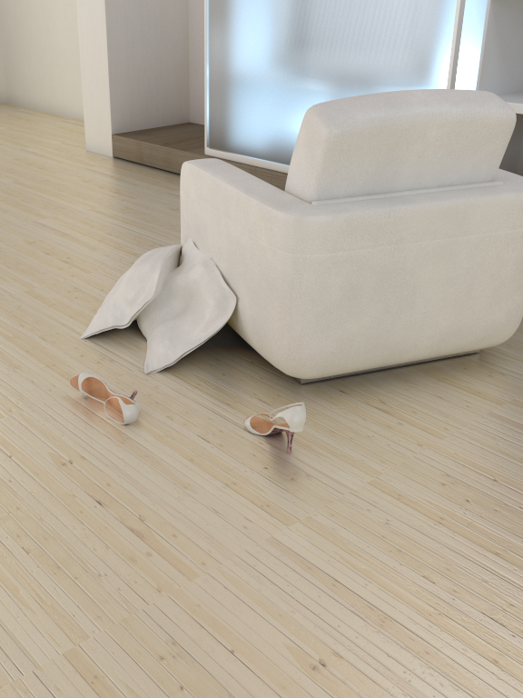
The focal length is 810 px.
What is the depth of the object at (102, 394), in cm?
243.5
